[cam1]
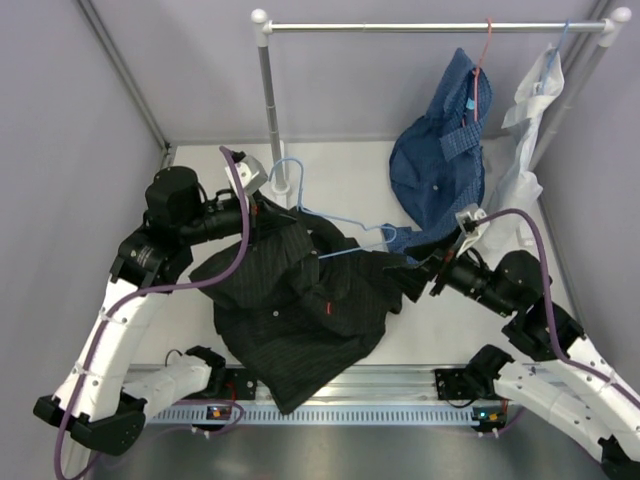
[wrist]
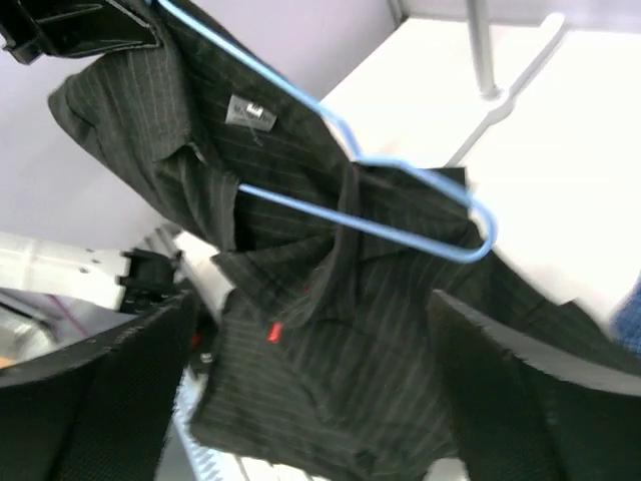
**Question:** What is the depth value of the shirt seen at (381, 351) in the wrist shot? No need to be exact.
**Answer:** The shirt seen at (381, 351) in the wrist shot sits about 34 cm away.

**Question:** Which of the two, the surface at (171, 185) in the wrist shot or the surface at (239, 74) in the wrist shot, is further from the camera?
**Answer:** The surface at (171, 185) in the wrist shot is farther.

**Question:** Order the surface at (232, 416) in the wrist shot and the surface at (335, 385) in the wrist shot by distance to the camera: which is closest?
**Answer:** Should be the surface at (335, 385) in the wrist shot.

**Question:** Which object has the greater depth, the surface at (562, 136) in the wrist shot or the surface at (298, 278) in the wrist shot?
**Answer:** The surface at (562, 136) in the wrist shot lies farther out.

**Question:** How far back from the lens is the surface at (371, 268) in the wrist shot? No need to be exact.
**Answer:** Roughly 33 cm.

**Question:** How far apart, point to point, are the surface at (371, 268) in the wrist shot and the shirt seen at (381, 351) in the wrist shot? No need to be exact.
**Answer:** Just about 7 cm.

